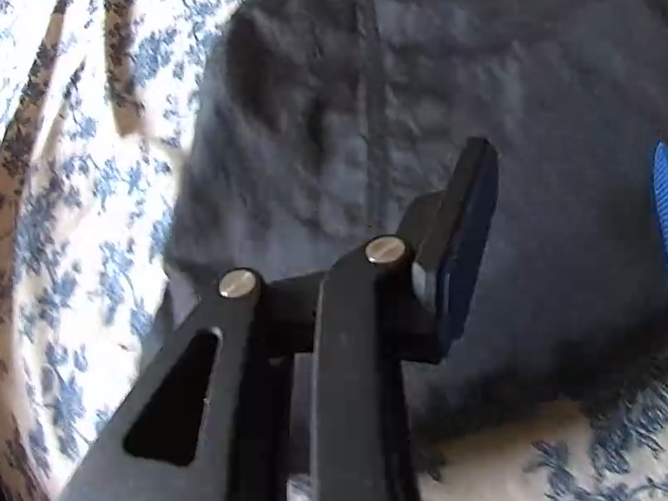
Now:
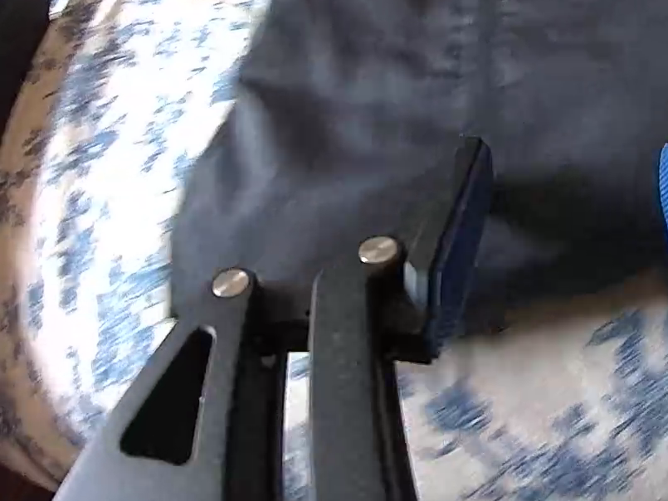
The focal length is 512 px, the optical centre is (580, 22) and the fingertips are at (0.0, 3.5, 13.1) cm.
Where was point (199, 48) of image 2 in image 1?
[132, 191]
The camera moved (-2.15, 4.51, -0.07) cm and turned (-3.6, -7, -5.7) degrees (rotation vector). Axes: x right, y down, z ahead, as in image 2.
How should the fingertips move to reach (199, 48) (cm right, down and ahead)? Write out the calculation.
Same point in image 1: (132, 191)
Lens distortion: too large to triangulate
Depth: about 23.3 cm
Right of the camera: about -21.8 cm
Down from the camera: about 1.5 cm
Offset = (right, down, depth) - fingertips = (-21.8, 1.5, 23.3) - (0.0, 3.5, 13.1) = (-21.8, -2.0, 10.2) cm
Is that point where the fingertips would close? no
